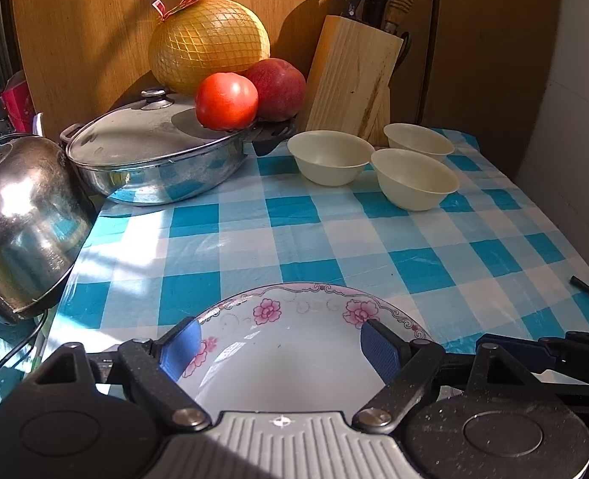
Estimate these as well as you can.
[request] how far past the kettle at [10, 226] is pixel [301, 45], depth-wise
Report lengths in cm. Round it. Use a full sentence.
[reply] The depth offset of pixel [301, 45] relative to the kettle at [10, 226] is 21 centimeters.
[request] What depth does the camera see pixel [209, 139] at? Report lengths in cm. Round it. Use a full sentence.
[reply] The depth of pixel [209, 139] is 32 centimeters.
[request] Estimate the distance between the camera and pixel [264, 354]. Report lengths in cm. Round it. Use a full sentence.
[reply] Pixel [264, 354] has a depth from the camera of 20 centimeters.
[request] Is pixel [69, 287] farther from the camera than pixel [488, 90]?
[reply] Nope
[request] How far into the scene is pixel [537, 242], counting from the camera? Report lengths in cm. Round it. Use a full sentence.
[reply] Along the camera's viewing axis, pixel [537, 242] is 34 centimeters out.
